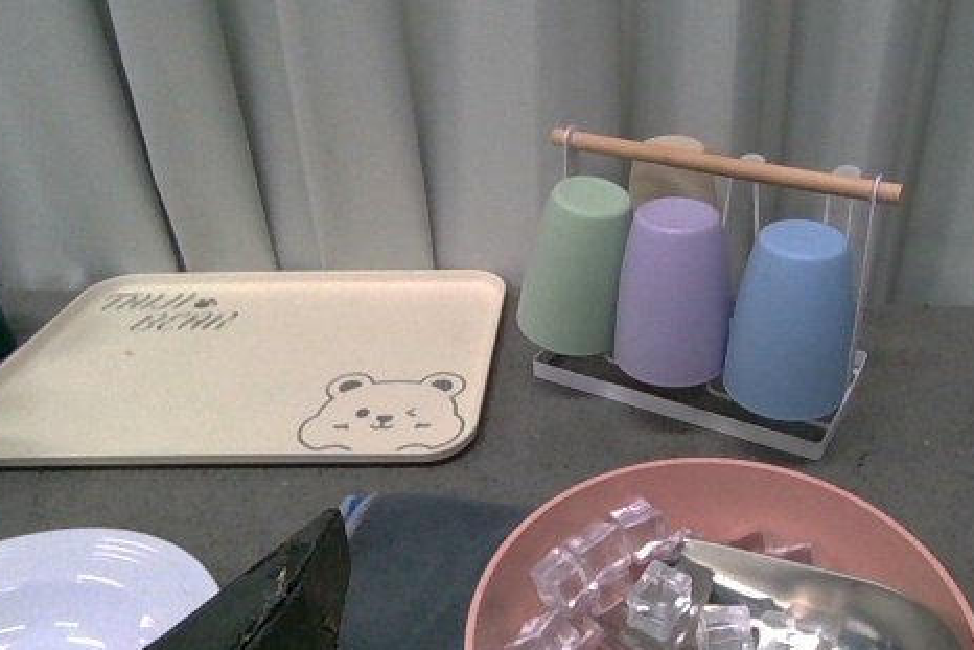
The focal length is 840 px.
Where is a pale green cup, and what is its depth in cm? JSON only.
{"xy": [569, 291], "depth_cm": 56.0}
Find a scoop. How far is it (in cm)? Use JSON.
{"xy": [889, 632], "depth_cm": 31.7}
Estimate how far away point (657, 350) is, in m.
0.536
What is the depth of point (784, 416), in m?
0.515
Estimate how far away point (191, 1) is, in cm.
64.0
